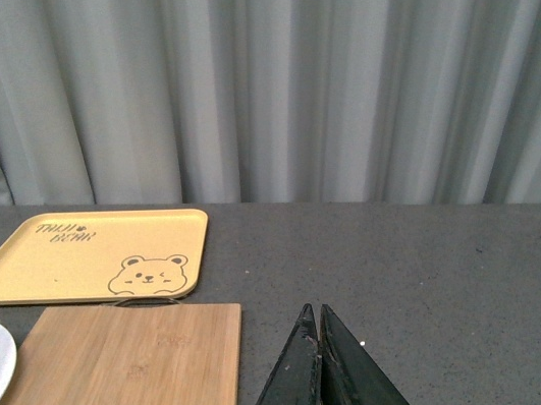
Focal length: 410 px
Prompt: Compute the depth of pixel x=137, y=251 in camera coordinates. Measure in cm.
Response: Approximately 61.7 centimeters

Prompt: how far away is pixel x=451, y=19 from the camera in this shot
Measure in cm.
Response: Approximately 62.2 centimeters

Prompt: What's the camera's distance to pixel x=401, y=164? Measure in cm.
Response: Approximately 75.9 centimeters

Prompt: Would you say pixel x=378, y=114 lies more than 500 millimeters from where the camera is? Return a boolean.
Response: True

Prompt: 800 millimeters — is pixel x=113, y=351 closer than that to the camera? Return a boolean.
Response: True

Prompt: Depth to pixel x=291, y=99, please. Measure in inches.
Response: Approximately 26.8 inches

